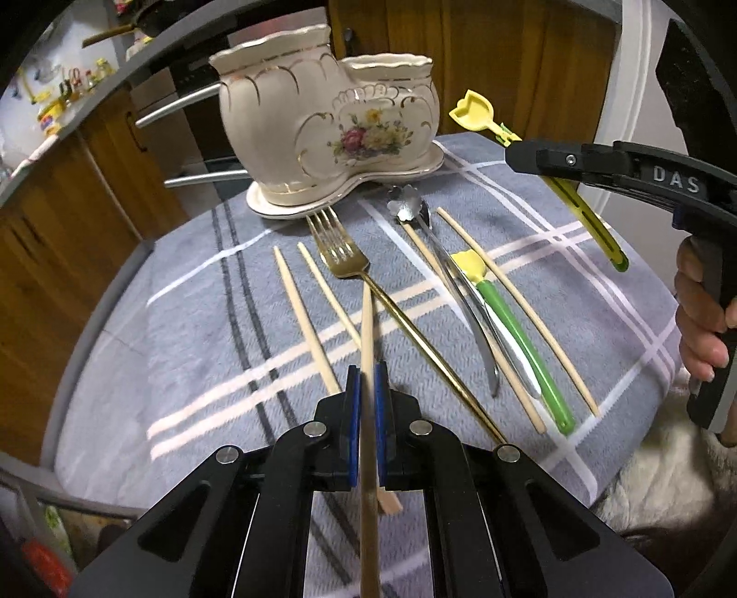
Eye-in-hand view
When you look at this photo, can you tell me which of the two, the grey checked cloth at [184, 350] or the matching saucer at [277, 207], is positioned farther away from the camera that took it?
Options: the matching saucer | the grey checked cloth
Answer: the matching saucer
When you look at this photo, can you tell me which of the two, the silver spoon at [408, 205] or the cream flowered ceramic holder at [323, 124], is positioned farther away from the camera that took it?
Options: the silver spoon | the cream flowered ceramic holder
Answer: the silver spoon
When you look at this photo, can you tell me which of the two, the gold fork at [341, 253] or the wooden chopstick at [367, 322], is positioned farther away from the camera that took it?
Options: the gold fork | the wooden chopstick
Answer: the gold fork
When you look at this photo, can you tell me which of the two, the surface at [169, 375] or the surface at [337, 520], is positioned farther away from the camera that took it?
Options: the surface at [337, 520] | the surface at [169, 375]
Answer: the surface at [169, 375]
When you look at this photo, can you tell me which of the two, the surface at [376, 82] or the surface at [567, 204], is positioned farther away from the camera that took it?
Options: the surface at [376, 82] | the surface at [567, 204]
Answer: the surface at [376, 82]
When you look at this photo, can you tell me which of the two, the surface at [445, 507] or the surface at [414, 182], is positioned farther away from the camera that took it?
Options: the surface at [414, 182] | the surface at [445, 507]
Answer: the surface at [414, 182]
Estimate the distance that separates the silver spoon at [408, 205] and the gold fork at [341, 253].
Options: 0.205 meters | 0.113 meters | 0.062 meters
Answer: 0.062 meters
